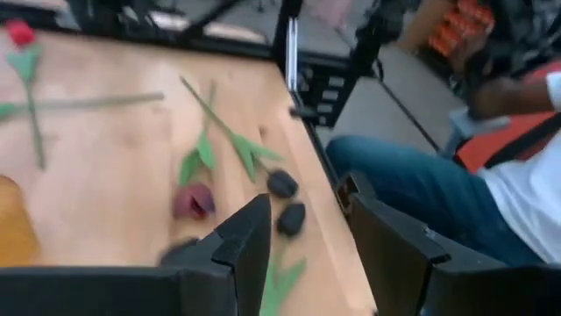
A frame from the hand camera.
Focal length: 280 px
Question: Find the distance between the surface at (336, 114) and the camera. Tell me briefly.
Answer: Maybe 837 mm.

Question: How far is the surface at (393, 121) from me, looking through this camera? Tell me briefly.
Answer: Approximately 2423 mm.

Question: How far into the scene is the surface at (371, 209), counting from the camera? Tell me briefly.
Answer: 87 mm from the camera.

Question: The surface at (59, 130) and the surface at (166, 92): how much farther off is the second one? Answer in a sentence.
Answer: It's 121 mm farther away.

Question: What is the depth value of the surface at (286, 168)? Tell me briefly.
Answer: About 449 mm from the camera.

